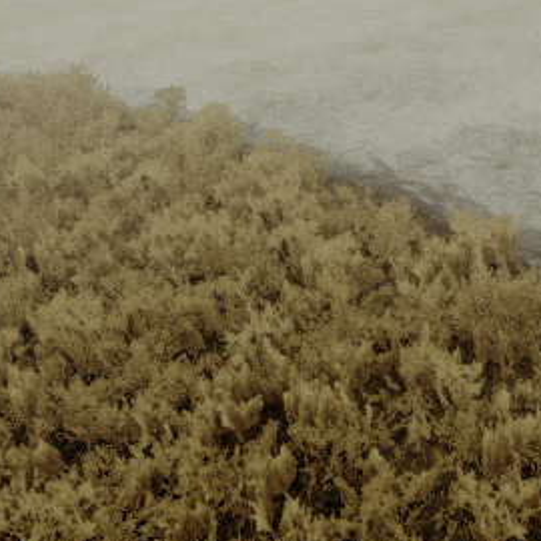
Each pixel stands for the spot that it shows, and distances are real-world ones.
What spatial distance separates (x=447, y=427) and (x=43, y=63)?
11916mm

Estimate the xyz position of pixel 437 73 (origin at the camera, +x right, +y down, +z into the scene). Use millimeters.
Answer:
(2604, -3087, 9495)

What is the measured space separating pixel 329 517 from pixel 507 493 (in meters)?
1.11

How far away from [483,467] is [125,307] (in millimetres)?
2900

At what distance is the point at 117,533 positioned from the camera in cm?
412

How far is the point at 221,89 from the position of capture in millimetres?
10508

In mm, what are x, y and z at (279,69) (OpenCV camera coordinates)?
(132, -3500, 10897)

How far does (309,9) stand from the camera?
556 inches

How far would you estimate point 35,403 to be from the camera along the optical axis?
5.27m

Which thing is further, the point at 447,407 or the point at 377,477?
the point at 447,407

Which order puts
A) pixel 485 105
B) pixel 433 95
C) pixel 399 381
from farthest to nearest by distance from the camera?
1. pixel 433 95
2. pixel 485 105
3. pixel 399 381

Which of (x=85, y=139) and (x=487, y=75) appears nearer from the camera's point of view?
(x=85, y=139)

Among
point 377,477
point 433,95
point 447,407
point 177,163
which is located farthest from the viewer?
point 433,95

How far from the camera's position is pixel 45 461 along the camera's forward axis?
4727 mm

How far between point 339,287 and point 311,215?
57.8 inches

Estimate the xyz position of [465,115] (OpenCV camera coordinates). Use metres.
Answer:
(2.60, -2.06, 8.13)

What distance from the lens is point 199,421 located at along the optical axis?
4401mm

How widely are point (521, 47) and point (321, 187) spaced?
5347 millimetres

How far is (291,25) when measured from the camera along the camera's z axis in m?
13.2

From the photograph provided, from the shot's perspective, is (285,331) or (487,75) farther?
(487,75)

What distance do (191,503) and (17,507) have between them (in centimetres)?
106

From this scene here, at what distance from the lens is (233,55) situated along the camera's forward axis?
12.0m

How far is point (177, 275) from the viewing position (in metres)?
6.26
